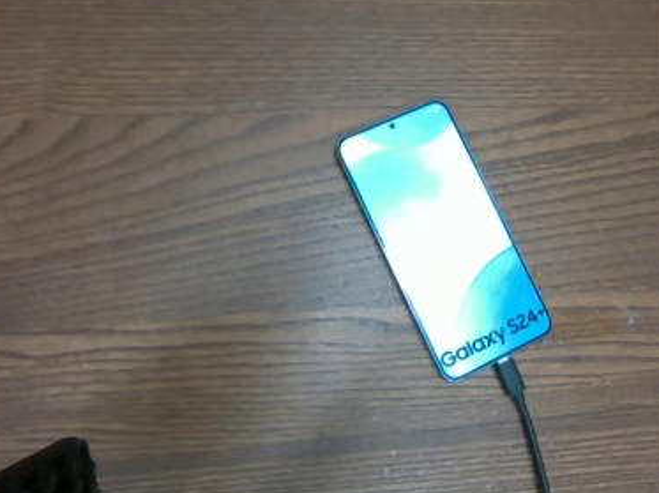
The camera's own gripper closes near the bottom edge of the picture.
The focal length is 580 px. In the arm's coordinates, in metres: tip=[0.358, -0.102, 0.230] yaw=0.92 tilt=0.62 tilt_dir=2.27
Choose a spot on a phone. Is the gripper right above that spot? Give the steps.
Phone: pixel (430, 205)
Spot straight below the gripper: (305, 388)
Gap right in the picture ≈ 0.070 m
Gap up in the picture ≈ 0.108 m
Picture right, in the arm's axes = (cos(yaw), sin(yaw)) = (cos(0.92), sin(0.92)) = (0.606, 0.796)
Picture up, in the arm's axes = (-sin(yaw), cos(yaw)) = (-0.796, 0.606)
Move = gap right · picture right + gap up · picture up = 0.070 · (0.606, 0.796) + 0.108 · (-0.796, 0.606) = (-0.044, 0.121) m
Target = tip + move = (0.358, -0.102) + (-0.044, 0.121) = (0.314, 0.019) m
Length of the move = √((-0.044)² + 0.121²) = 0.129 m
Lined up (within 0.02 m)? 0.129 ≥ 0.02, so no
